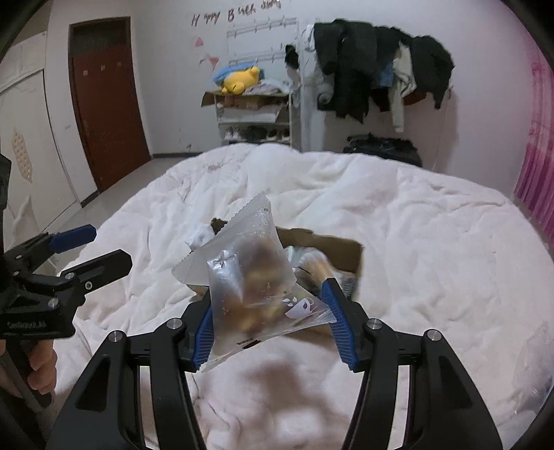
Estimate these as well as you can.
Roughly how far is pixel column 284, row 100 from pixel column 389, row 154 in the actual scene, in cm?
The distance is about 100.3 centimeters.

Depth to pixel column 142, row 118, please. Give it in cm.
It's roughly 249.6 centimeters from the lens.

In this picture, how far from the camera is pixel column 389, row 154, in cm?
Around 147.4 centimeters.

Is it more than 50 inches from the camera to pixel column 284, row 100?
yes

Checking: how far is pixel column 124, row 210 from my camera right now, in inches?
Estimated at 21.9 inches.

